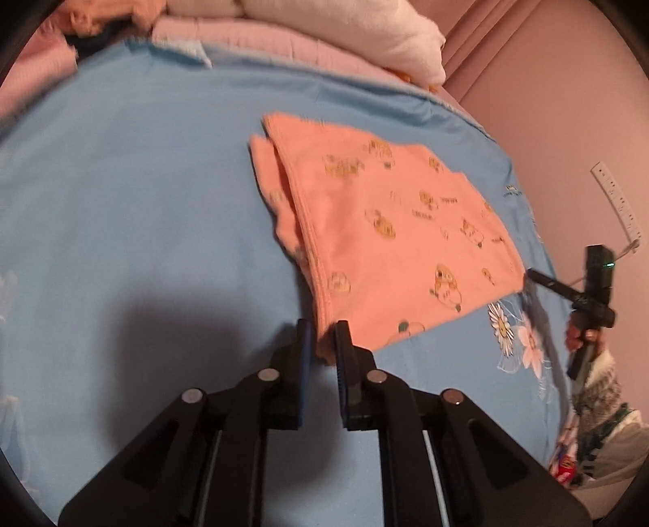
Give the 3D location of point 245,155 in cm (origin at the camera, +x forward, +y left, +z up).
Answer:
(18.2, 6.4, 8.8)

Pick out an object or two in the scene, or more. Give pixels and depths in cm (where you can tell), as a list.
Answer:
- bed [122, 203]: 11.5 cm
- pink wall [548, 101]
- shirt [385, 235]: 17.8 cm

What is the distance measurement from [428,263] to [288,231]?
0.373 ft

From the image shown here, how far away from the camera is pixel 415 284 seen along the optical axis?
0.171 metres

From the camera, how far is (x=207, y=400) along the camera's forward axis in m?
0.063

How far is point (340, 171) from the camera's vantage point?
197 mm

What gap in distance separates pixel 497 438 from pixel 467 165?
0.534 metres

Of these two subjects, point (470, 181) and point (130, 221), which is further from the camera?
point (470, 181)

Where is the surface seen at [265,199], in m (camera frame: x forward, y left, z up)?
(0.165, 0.041, 0.045)

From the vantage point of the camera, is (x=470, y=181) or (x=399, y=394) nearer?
(x=399, y=394)

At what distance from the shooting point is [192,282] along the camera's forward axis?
117 mm

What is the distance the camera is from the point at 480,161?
0.469m

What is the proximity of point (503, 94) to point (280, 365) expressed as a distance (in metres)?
1.622

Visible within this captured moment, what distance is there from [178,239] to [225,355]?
0.070 metres

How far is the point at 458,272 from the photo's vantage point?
20.7 cm

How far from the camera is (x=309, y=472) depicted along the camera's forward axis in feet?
0.297

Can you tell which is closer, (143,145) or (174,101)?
(143,145)

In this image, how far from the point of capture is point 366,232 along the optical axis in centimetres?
16.8
